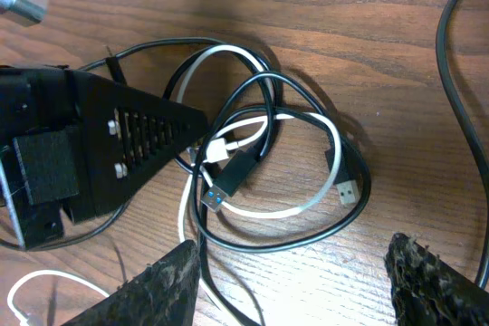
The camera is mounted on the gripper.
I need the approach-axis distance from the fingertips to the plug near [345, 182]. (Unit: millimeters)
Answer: Roughly 74 mm.
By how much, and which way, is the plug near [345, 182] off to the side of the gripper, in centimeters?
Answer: For the plug near [345, 182]: 3.2 cm right.
